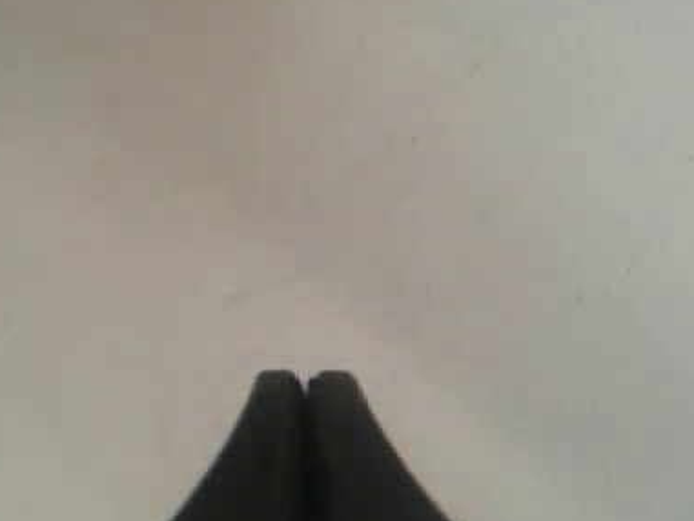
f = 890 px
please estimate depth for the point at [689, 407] 11.2 in.
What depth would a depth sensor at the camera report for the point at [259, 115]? 10.6 in.
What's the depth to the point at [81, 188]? 10.1 in.
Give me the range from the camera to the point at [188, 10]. 10.4 in.
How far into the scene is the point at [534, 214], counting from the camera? 11.3 in.
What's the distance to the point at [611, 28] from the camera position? 11.5 in.
